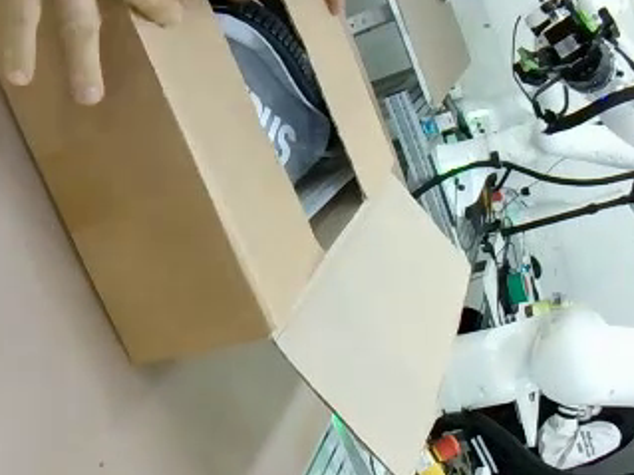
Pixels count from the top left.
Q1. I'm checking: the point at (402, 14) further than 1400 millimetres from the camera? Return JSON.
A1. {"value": true}

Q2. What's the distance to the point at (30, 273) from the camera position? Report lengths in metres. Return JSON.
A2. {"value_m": 0.377}

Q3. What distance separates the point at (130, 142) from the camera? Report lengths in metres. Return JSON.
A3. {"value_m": 0.377}

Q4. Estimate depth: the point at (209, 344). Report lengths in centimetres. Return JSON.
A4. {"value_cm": 41.1}

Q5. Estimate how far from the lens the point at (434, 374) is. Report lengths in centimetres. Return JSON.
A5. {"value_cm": 51.9}

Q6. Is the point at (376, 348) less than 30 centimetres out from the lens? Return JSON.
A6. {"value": false}

